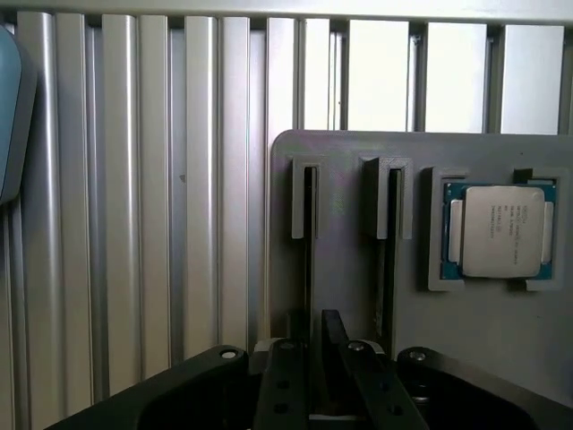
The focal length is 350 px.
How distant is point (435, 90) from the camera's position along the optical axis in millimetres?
178

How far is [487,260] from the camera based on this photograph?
0.161m

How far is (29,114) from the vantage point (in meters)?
0.157

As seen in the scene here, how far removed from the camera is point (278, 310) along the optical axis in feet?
0.584

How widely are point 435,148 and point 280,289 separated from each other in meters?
0.104

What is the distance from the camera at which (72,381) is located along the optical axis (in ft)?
0.592

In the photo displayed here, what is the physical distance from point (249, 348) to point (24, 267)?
123 mm

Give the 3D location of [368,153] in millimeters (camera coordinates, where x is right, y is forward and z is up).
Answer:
(40, 172, 32)

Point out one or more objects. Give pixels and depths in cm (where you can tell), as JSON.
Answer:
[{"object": "ram", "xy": [308, 268]}, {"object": "grey holder plate", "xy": [358, 295], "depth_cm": 17.5}, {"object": "grey bracket", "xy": [304, 192], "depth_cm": 15.3}, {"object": "processor chip", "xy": [501, 232], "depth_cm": 16.0}]

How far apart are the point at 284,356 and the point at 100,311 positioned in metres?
0.125

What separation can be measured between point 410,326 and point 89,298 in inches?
6.47

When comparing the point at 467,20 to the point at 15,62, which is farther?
the point at 467,20

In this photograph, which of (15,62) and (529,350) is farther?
(529,350)

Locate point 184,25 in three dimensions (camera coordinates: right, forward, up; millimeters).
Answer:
(-51, 175, 97)

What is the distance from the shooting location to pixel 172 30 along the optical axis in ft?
0.586

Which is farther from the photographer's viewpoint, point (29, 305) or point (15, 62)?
point (29, 305)

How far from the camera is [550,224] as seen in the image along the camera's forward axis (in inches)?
6.42

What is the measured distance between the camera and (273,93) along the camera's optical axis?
17.7cm
